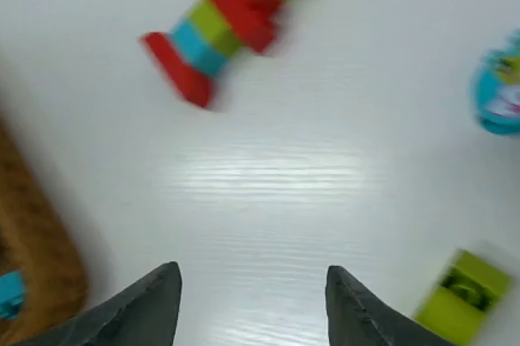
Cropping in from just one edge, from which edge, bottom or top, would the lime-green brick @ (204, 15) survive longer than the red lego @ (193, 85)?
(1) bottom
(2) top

(1) bottom

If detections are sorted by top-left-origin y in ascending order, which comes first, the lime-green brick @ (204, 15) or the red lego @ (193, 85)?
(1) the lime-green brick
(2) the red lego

(1) the lime-green brick

